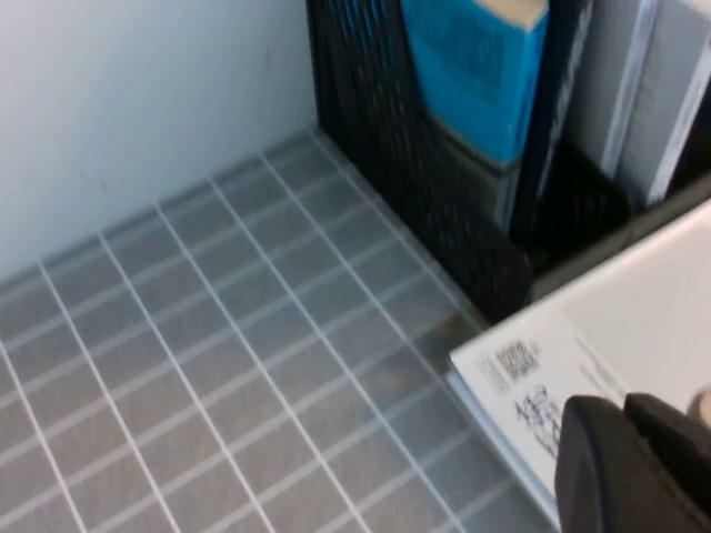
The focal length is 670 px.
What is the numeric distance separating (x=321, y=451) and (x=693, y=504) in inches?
15.72

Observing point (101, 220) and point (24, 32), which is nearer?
point (24, 32)

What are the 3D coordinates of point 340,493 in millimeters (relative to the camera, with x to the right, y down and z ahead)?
(-7, 145, 446)

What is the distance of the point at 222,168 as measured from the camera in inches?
23.06

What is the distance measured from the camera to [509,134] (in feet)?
1.302

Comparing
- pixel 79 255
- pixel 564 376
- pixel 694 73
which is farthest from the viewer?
pixel 79 255

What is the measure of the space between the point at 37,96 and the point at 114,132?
0.069 metres

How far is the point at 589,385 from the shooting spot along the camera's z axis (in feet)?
1.404

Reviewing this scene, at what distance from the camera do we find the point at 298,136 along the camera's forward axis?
2.011ft

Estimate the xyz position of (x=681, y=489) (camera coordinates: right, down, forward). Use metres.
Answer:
(0.040, 0.026, 0.082)

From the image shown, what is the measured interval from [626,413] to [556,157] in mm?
370

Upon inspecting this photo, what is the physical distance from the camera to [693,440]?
9.3cm

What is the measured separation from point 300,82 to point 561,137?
0.232 metres

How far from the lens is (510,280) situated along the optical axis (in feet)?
1.424

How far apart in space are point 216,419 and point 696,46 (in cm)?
37.1

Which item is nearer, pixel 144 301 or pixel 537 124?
pixel 537 124

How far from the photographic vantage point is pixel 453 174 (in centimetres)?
46.8

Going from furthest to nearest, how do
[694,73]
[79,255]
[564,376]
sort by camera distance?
[79,255]
[564,376]
[694,73]

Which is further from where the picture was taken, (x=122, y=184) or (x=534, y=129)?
(x=122, y=184)

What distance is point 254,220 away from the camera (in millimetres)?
572

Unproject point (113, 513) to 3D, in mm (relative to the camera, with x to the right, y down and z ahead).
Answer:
(-157, 157, 446)

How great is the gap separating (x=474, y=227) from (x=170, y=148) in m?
0.251

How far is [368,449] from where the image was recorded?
46.1 cm
